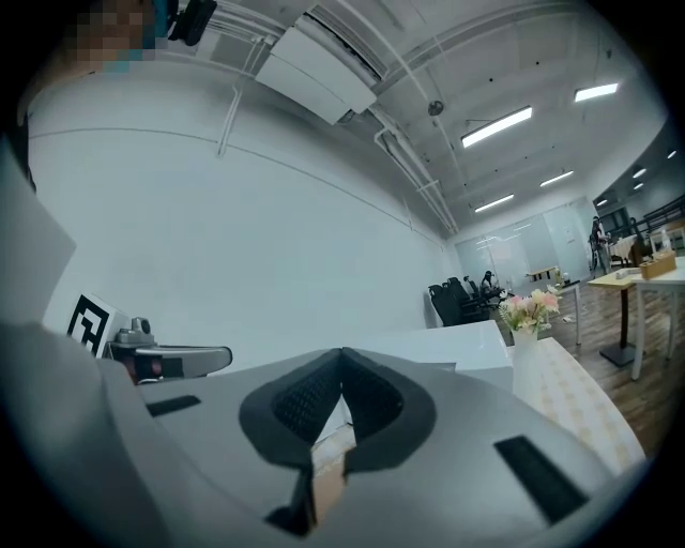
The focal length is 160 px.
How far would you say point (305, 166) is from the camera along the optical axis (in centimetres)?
109.8

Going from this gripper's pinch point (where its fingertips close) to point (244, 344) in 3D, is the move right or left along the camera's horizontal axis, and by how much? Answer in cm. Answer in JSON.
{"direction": "left", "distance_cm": 39.1}

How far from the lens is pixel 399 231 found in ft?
6.589

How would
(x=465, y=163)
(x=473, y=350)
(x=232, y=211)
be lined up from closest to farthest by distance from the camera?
(x=473, y=350) → (x=232, y=211) → (x=465, y=163)

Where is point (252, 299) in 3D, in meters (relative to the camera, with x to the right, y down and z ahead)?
(-0.391, 0.122, 0.641)

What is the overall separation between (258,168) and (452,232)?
5.164 m

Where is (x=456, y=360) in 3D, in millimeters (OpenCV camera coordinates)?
(209, 164, 238)

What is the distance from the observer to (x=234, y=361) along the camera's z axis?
520 mm

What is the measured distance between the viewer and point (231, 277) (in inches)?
23.69

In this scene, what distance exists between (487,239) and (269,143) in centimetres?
560.4

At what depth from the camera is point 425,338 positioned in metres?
0.419

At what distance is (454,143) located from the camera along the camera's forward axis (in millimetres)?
2232

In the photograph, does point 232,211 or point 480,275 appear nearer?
point 232,211

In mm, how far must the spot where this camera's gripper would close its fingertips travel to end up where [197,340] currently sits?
659

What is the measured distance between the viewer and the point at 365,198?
5.240 ft

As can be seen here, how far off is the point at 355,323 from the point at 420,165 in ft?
7.148

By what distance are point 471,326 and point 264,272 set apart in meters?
0.824

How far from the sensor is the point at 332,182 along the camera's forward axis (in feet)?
4.194

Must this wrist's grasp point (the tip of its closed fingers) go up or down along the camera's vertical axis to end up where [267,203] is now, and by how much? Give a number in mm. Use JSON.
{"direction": "up", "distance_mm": 422}

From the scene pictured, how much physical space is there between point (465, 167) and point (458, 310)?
323.6 cm

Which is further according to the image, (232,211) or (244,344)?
(232,211)

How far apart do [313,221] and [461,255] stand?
510.6 centimetres

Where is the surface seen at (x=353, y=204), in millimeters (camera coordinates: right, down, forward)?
(103, -602, 1408)

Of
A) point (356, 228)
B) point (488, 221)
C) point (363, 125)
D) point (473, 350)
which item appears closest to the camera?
point (473, 350)

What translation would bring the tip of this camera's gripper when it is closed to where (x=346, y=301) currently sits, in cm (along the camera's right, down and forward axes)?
(3.2, 14.3, 92.2)

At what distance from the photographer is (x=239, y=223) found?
2.214 ft
